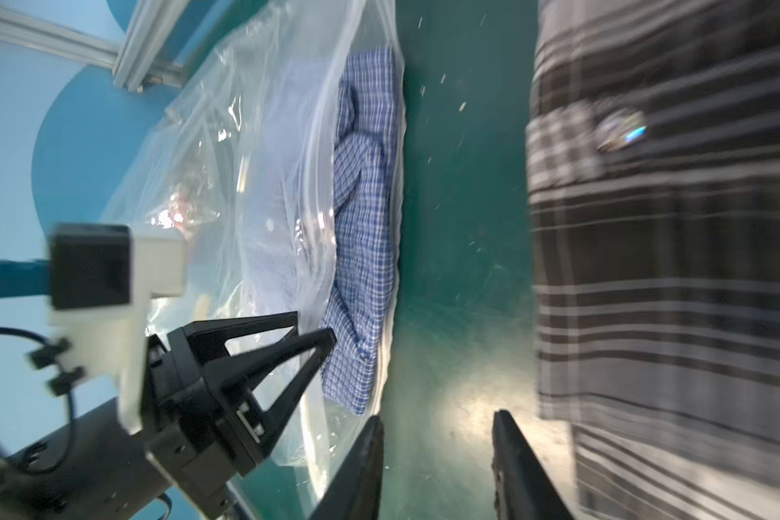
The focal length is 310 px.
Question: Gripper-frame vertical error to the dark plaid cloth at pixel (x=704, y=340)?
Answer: up by 2.0cm

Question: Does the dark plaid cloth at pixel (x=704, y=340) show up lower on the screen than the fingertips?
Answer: no

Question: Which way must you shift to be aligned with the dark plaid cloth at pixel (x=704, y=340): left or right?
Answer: right

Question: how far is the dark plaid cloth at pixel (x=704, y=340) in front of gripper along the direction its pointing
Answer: 2.3cm

